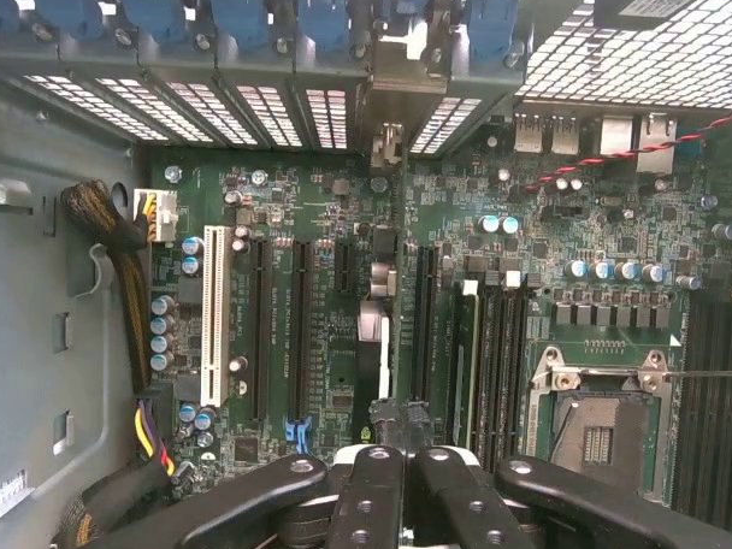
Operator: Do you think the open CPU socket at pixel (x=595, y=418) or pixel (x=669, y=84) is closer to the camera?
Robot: pixel (x=669, y=84)
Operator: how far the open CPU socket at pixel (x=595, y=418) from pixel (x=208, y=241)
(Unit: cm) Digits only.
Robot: 21.4
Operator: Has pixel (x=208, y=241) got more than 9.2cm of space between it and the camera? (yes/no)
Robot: Yes
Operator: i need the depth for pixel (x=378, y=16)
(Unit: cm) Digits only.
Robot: 12.3
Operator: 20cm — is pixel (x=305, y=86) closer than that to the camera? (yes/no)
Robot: Yes
